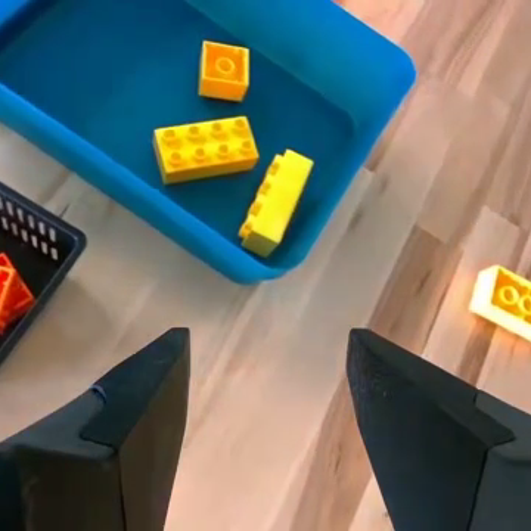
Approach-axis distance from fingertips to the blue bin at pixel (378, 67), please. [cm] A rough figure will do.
26 cm in the pointing direction.
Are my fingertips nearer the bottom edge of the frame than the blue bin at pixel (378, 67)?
Yes.
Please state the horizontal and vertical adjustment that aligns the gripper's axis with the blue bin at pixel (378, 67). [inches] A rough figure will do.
The gripper should go 4 in to the right and 3 in up.
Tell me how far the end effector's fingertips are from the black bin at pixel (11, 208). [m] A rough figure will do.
Roughly 0.21 m.
